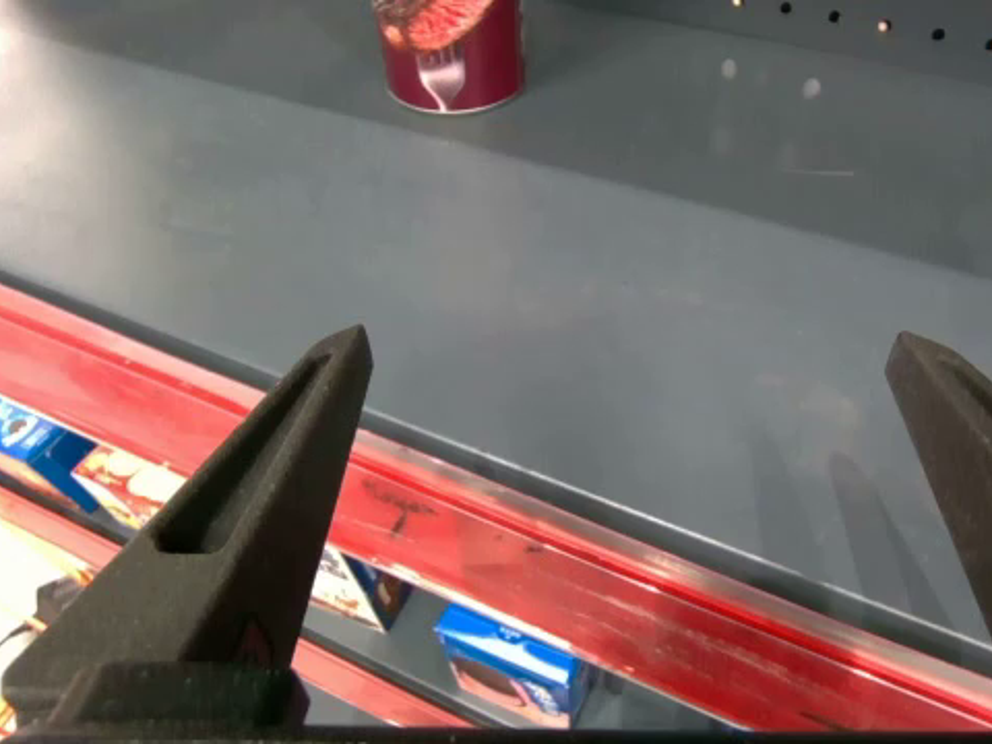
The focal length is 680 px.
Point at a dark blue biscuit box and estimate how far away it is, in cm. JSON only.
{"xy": [513, 670], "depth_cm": 43.3}
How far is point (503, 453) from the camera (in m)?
0.182
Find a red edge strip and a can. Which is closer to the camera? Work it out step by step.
Red edge strip: pixel (709, 641), depth ≈ 16.7 cm
Can: pixel (453, 54), depth ≈ 27.4 cm
Comparison: 16.7 < 27.4
Closer to the camera: red edge strip
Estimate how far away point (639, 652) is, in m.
0.182
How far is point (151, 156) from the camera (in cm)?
26.7
